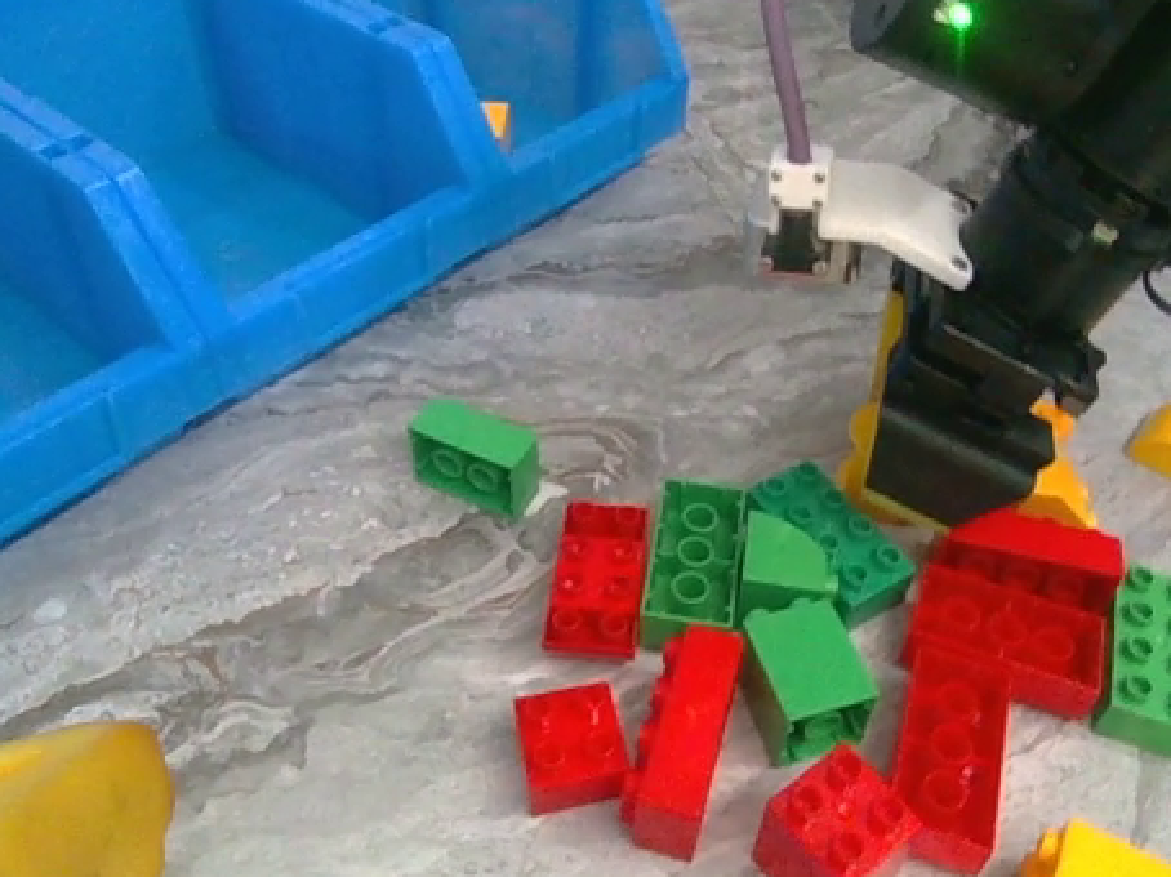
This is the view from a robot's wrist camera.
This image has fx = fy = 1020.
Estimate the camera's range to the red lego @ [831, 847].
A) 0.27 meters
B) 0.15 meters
A
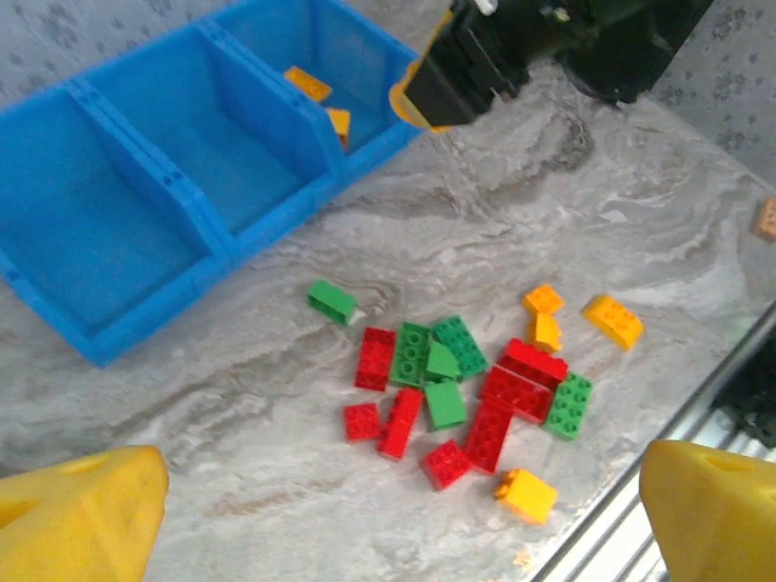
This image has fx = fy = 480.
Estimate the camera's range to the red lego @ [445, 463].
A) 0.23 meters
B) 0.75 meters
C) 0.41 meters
C
